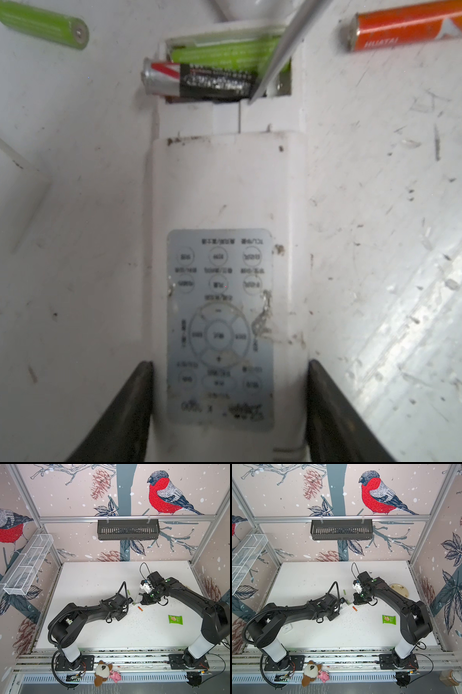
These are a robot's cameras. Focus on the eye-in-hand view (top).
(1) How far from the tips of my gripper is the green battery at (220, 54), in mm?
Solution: roughly 107 mm
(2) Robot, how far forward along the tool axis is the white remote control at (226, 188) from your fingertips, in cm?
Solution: It's 1.9 cm.
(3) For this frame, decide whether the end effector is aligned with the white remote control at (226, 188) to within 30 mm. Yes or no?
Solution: no
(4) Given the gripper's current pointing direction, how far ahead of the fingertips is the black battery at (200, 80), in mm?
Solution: 36 mm ahead.
